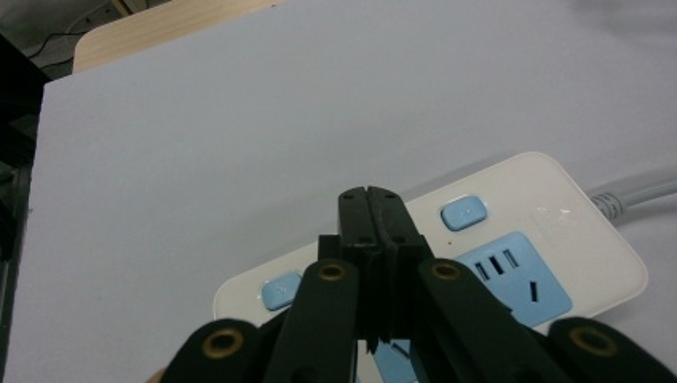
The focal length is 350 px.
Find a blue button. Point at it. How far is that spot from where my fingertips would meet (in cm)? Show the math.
Where the fingertips would meet: pixel (368, 214), depth ≈ 11.4 cm
Blue button: pixel (463, 211), depth ≈ 14.8 cm
Ahead = object depth - fingertip depth = 14.8 - 11.4 = 3.4 cm
Right of the fingertips ≈ 4.4 cm
Down from the fingertips ≈ 0.1 cm
Distance = √(ahead² + right² + down²) = √(3.4² + 4.4² + 0.1²) = 5.6 cm
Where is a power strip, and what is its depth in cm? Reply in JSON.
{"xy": [511, 221], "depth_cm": 14.5}
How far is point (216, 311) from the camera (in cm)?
14.8
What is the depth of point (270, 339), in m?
0.06
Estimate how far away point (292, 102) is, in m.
0.23
